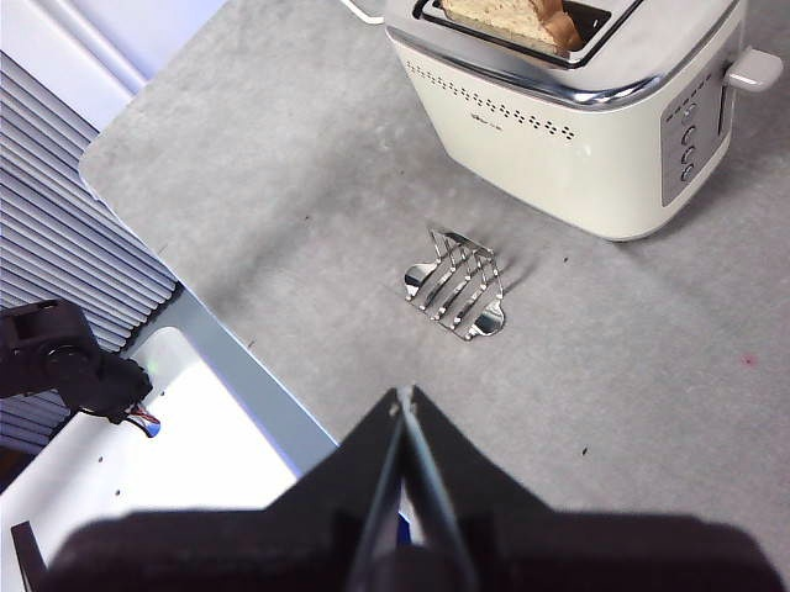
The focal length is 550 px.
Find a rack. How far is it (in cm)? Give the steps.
Location: (457, 287)
Edges: (440, 324), (483, 247)
Size in pixels = √((483 − 440)² + (324 − 247)²) = 88 px
True size ≈ 8.5 cm
Depth = focal length × true size ÷ size in pixels = 550 × 8.5 ÷ 88 = 53.1 cm
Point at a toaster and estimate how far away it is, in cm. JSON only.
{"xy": [580, 137], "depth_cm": 36.3}
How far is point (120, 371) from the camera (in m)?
0.561
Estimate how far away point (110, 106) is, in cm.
137.8
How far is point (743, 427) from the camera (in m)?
0.383
